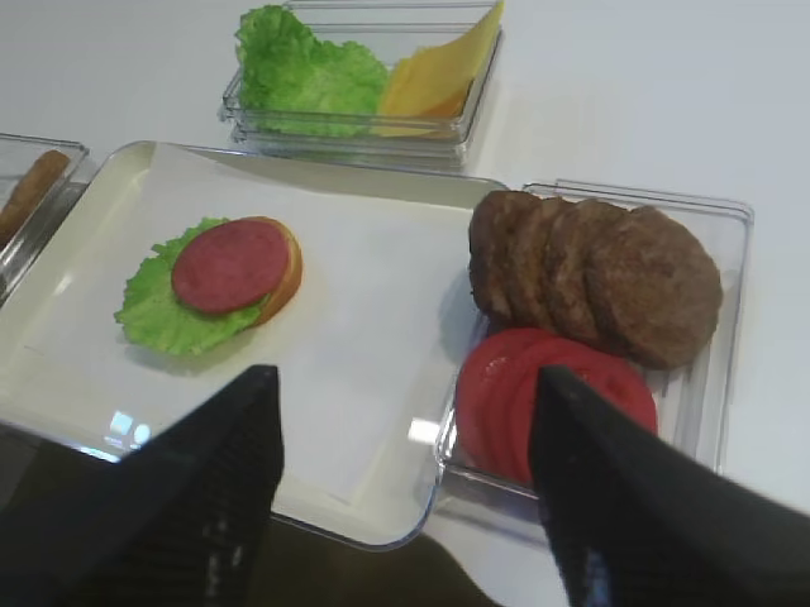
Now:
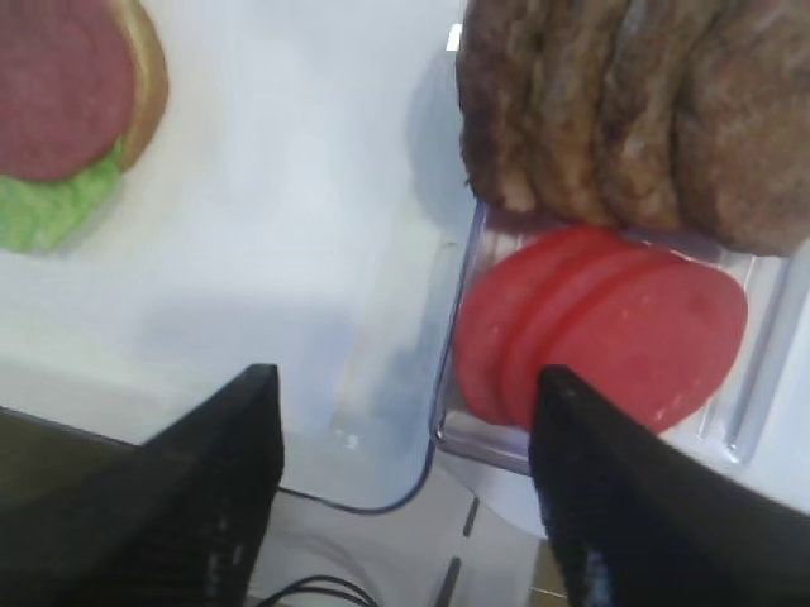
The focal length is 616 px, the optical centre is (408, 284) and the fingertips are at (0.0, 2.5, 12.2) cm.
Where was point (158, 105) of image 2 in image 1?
[293, 288]
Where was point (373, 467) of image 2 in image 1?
[389, 519]
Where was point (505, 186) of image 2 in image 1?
[493, 295]
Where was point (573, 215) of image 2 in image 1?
[533, 319]
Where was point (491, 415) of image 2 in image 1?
[479, 447]
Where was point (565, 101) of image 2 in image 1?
[523, 252]
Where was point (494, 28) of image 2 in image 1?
[488, 213]
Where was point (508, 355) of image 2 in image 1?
[491, 400]
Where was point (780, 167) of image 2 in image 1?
[652, 308]
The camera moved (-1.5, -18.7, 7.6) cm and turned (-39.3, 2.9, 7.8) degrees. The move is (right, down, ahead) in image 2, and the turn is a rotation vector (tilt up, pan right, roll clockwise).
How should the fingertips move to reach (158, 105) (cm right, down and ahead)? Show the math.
Match in image 1: (293, 288)
Lens distortion: small
With the camera's turn undone = (293, 288) rotated by (39.3, -2.9, -7.8) degrees = (190, -189)
Shift in y = -189 - 105 = -294 px
Pixels from centre = -189 - 284 = -473 px
Depth = (focal length * move down - pixels from centre * move ahead) / shift = (616 * (-18.7) - (-473) * 7.6) / (-294) = (-11519.2 - (-3594.8)) / (-294) = -7924.4 / (-294) = 27.0 cm
Right of the camera ≈ -10.8 cm
Down from the camera ≈ -7.7 cm
From the fingertips = (right, down, depth) - fingertips = (-10.8, -7.7, 27.0) - (0.0, 2.5, 12.2) = (-10.8, -10.2, 14.8) cm
Between the fingers? no
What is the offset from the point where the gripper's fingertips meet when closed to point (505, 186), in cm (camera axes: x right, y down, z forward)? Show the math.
Match in image 1: (493, 295)
Lens distortion: small
With the camera's turn undone = (493, 295) rotated by (39.3, -2.9, -7.8) degrees = (445, -214)
Shift in y = -214 - 186 = -400 px
Pixels from centre = -214 - 284 = -498 px
Depth = (focal length * move down - pixels from centre * move ahead) / shift = (616 * (-18.7) - (-498) * 7.6) / (-400) = (-11519.2 - (-3784.8)) / (-400) = -7734.4 / (-400) = 19.3 cm
Right of the camera = (x - centre x) * depth / focal length = (505 - 408) * 19.3 / 616 = 3.0 cm
Down from the camera = (y - centre y) * depth / focal length = (186 - 284) * 19.3 / 616 = -3.1 cm
From the fingertips = (right, down, depth) - fingertips = (3.0, -3.1, 19.3) - (0.0, 2.5, 12.2) = (3.0, -5.6, 7.1) cm
Between the fingers? no
